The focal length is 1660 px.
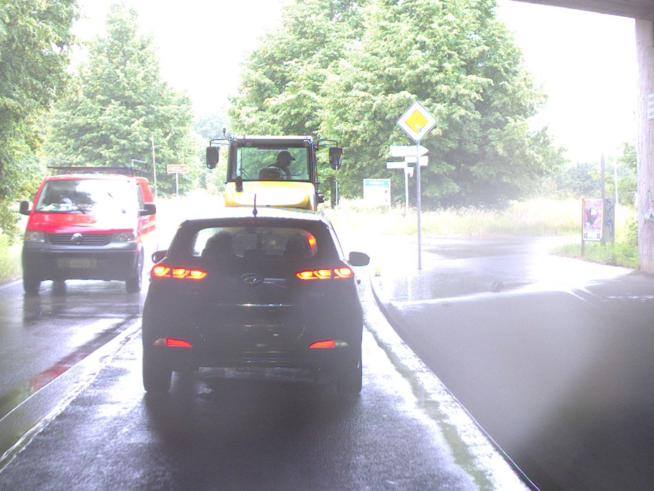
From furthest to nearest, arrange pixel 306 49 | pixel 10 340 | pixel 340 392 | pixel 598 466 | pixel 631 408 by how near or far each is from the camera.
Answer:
pixel 306 49 > pixel 10 340 > pixel 340 392 > pixel 631 408 > pixel 598 466

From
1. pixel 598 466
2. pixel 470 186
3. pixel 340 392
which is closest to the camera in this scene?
pixel 598 466

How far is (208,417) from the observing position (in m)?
12.0

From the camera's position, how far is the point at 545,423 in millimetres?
10776

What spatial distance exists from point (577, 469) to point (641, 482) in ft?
1.71

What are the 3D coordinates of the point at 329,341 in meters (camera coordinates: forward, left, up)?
(12.26, -0.02, -0.71)

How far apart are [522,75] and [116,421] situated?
51.6 metres

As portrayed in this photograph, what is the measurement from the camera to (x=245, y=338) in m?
12.2

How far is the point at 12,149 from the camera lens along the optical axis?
31173mm

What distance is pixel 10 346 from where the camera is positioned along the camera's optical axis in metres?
17.0

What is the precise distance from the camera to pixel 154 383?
40.0 feet

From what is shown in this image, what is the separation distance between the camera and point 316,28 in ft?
234

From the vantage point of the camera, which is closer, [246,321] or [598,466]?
[598,466]

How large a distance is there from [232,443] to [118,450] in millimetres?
758

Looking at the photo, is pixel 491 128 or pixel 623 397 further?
pixel 491 128

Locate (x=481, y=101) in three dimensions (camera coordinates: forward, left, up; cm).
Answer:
(6012, -558, 515)

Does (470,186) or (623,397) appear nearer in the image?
(623,397)

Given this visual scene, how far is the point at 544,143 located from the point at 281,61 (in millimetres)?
15624

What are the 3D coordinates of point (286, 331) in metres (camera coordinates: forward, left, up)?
(12.20, 0.30, -0.62)

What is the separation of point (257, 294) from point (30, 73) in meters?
18.8

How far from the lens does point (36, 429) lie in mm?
11256

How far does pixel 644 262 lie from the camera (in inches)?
1189

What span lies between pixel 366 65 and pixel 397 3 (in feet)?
9.76
